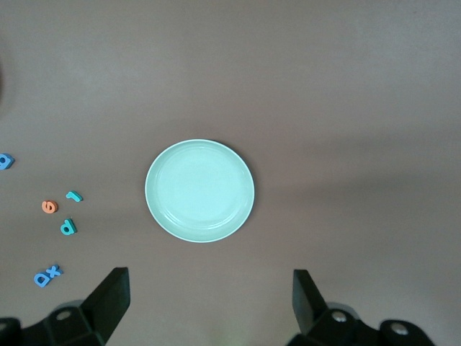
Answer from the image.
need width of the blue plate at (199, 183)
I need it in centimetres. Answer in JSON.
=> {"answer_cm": 19.9}
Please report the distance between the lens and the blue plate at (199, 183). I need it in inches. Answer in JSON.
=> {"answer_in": 20.7}
